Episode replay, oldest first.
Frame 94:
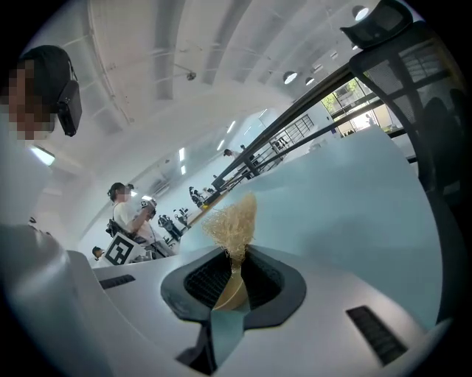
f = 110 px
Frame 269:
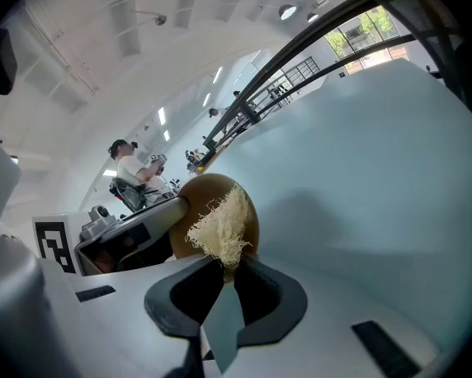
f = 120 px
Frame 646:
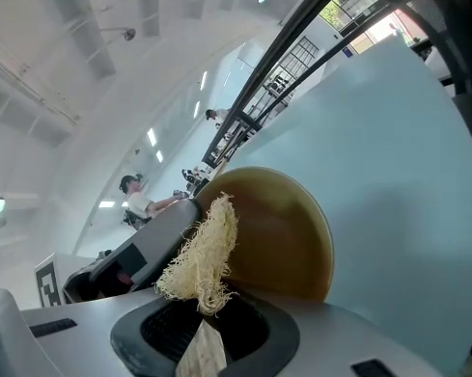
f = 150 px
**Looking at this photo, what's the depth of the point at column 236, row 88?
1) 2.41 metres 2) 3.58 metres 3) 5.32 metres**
3

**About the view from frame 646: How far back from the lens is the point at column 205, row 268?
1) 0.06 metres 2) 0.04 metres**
1

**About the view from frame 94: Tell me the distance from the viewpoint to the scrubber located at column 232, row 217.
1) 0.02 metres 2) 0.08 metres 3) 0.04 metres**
2

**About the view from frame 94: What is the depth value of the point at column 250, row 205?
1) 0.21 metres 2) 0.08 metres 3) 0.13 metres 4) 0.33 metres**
2

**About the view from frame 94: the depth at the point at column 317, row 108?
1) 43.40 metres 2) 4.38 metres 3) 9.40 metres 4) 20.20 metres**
2

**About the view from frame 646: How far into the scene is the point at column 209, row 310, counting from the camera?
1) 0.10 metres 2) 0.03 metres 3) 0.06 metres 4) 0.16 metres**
3

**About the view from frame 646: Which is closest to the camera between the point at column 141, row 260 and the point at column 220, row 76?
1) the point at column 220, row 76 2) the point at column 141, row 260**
2

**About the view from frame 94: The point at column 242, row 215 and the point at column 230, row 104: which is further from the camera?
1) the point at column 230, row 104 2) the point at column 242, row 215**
1

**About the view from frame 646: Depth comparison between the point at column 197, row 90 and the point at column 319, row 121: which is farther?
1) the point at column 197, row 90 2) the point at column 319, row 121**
1

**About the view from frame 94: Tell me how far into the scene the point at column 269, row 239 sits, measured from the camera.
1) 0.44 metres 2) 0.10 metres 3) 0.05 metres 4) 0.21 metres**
4

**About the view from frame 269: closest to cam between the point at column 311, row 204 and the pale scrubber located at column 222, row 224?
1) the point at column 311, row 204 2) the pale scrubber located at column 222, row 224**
2

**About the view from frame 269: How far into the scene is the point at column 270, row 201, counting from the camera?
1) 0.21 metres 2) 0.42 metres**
1

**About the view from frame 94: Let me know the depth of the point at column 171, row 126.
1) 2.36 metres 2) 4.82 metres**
1

